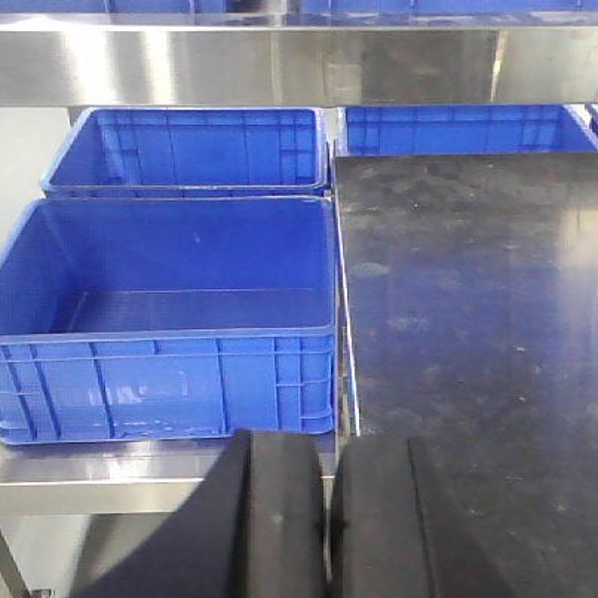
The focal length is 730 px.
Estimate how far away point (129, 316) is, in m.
1.11
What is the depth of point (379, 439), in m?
0.11
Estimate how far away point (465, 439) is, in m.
0.36
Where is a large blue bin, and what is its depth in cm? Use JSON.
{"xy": [377, 129], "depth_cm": 123.4}
